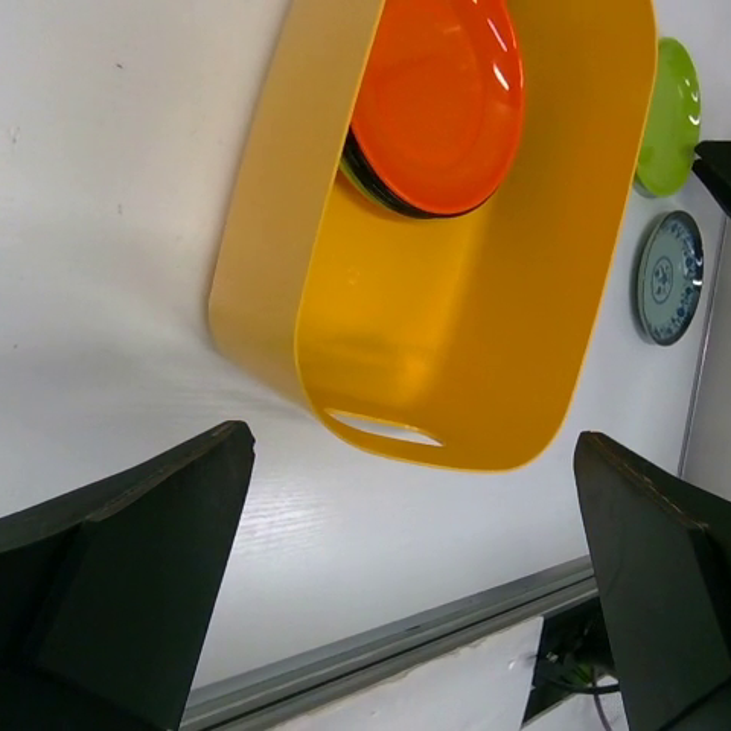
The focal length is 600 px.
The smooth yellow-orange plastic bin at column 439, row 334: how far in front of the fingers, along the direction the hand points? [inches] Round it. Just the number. 9
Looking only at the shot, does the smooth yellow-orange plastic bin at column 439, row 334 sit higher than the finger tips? yes
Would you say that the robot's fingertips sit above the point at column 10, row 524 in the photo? yes
